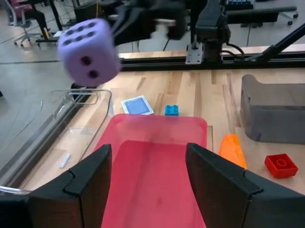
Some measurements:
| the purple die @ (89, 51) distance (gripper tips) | 23.0 centimeters |
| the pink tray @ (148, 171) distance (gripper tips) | 28.7 centimeters |
